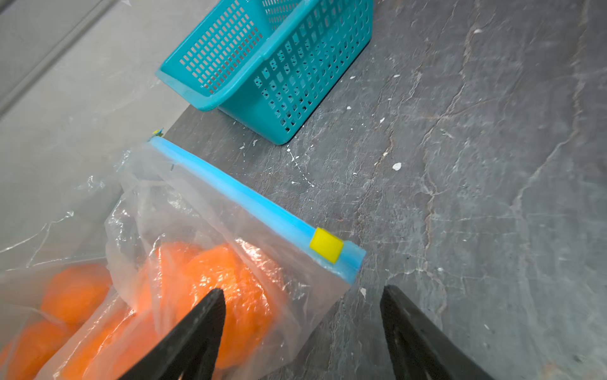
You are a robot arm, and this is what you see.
[request] find the forward offset of the orange seen at (76, 289) from the fingertips along the gripper's axis
Write numbers in words.
[reply] Eleven centimetres.
[request] How much should the claw move across and up or down to aim at the teal basket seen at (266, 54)? Write numbers in words.
[reply] Three centimetres left / ten centimetres up.
[request] If the gripper were to line up with the orange seen at (76, 289), would it shift left or right?
[reply] Left.
[request] What's the remaining forward stroke to the teal basket? Write numbers in words.
[reply] Fourteen centimetres.
[request] Measure how far the blue zip strip sits above or below the gripper's centerline in the wrist view. Write numbers in words.
[reply] Two centimetres up.
[request] From this vantage point, how far off is the blue zip strip? Write numbers in words.
[reply] Eleven centimetres.
